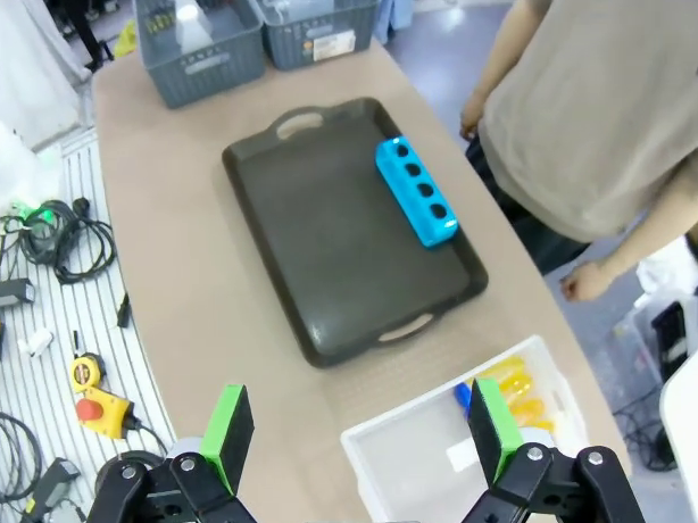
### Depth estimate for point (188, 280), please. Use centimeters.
Roughly 59 centimeters from the viewpoint.

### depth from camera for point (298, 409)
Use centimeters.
That's 53 centimeters.

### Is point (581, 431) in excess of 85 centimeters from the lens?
No.

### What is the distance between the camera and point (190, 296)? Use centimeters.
About 58 centimeters.

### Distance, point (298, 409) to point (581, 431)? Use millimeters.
About 386 millimeters.

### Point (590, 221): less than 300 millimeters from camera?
No.

